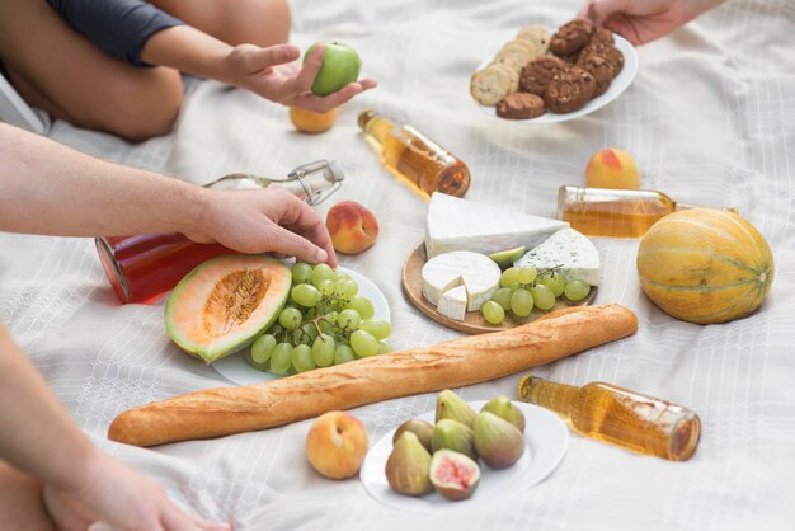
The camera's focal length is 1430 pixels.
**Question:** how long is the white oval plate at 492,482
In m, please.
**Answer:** 0.21 m

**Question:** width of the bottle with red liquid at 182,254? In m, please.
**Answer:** 0.09 m

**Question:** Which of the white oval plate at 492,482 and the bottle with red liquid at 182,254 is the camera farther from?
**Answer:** The bottle with red liquid

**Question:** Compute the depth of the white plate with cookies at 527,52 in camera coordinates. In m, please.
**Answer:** 2.08 m

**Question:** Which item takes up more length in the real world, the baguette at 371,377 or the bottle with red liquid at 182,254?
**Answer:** The baguette

